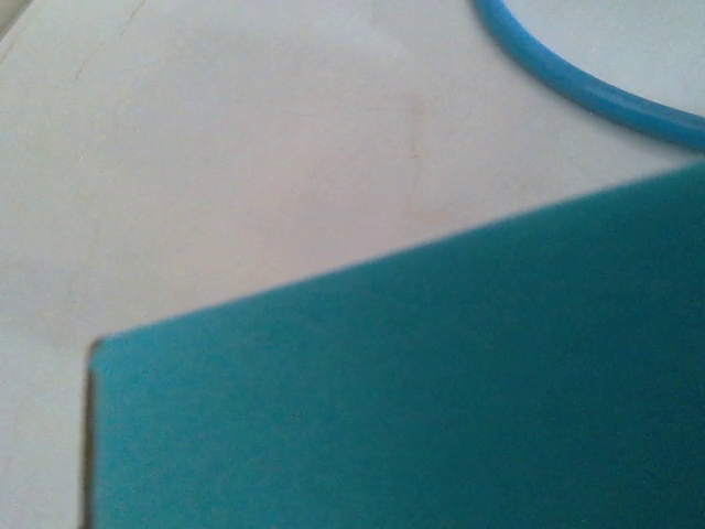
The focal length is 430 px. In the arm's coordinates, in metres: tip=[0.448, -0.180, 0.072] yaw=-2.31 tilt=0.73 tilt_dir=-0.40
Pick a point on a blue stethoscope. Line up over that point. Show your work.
Blue stethoscope: at (657, 120)
Spot straight below the gripper: (405, 404)
Offset right in the picture: about 0.082 m
Offset up in the picture: about 0.085 m
Picture right, in the arm's axes = (cos(yaw), sin(yaw)) = (cos(-2.31), sin(-2.31)) = (-0.674, -0.739)
Picture up, in the arm's axes = (-sin(yaw), cos(yaw)) = (0.739, -0.674)
Move = offset right * picture right + offset up * picture up = 0.082 * (-0.674, -0.739) + 0.085 * (0.739, -0.674) = (0.008, -0.118) m
New position = tip + move = (0.448, -0.180) + (0.008, -0.118) = (0.456, -0.298) m
Length of the move = sqrt(0.008^2 + (-0.118)^2) = 0.118 m
Lined up already (within 0.02 m)? 0.118 >= 0.02, so no
